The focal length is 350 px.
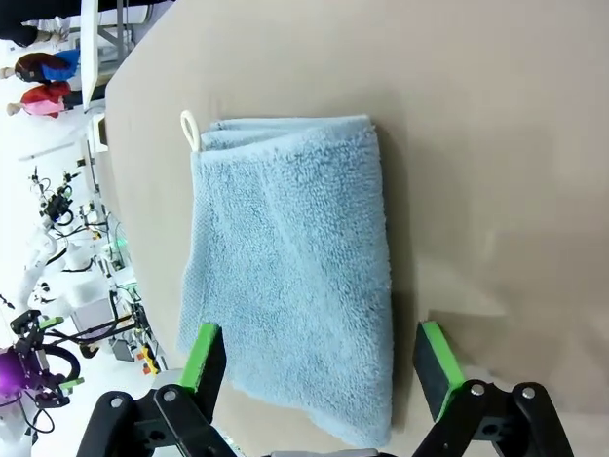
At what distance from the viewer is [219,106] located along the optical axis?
9.49 inches

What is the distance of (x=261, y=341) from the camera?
210mm

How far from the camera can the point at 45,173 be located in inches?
153.11

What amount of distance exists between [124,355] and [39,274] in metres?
1.382

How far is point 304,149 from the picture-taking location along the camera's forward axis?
0.135 m

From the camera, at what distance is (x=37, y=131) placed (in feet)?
12.218

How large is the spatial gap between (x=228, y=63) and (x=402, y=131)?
0.146m

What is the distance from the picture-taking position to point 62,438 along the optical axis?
2607mm

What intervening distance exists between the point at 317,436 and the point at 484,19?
290mm

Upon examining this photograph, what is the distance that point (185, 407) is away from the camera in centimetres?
8.4

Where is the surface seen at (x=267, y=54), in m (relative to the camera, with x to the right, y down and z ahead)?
(-0.021, -0.100, 0.185)

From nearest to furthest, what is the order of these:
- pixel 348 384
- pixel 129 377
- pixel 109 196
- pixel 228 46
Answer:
pixel 348 384, pixel 228 46, pixel 109 196, pixel 129 377

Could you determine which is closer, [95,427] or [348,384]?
[95,427]

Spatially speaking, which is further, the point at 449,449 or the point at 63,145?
the point at 63,145

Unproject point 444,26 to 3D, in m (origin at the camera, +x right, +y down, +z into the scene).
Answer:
(0.049, -0.071, 0.104)

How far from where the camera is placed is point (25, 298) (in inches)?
57.51

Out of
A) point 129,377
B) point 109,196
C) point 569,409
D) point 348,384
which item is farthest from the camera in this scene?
point 129,377

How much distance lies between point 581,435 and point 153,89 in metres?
0.457

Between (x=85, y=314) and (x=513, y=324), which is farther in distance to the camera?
(x=85, y=314)

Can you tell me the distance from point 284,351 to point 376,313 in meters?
0.076

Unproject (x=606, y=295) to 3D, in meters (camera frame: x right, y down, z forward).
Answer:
(0.096, 0.021, 0.081)

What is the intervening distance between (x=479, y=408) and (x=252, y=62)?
8.11 inches

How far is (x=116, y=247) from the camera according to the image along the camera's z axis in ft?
7.124
